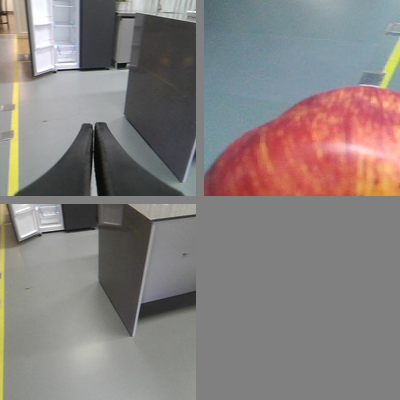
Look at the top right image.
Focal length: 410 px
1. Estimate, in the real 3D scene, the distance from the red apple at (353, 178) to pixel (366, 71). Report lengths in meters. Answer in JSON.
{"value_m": 2.04}
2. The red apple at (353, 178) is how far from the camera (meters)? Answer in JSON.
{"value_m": 0.08}
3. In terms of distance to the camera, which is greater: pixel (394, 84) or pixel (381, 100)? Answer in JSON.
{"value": "pixel (394, 84)"}
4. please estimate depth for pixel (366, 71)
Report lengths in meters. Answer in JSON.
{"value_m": 2.08}
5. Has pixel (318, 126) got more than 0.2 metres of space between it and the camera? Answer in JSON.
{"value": false}
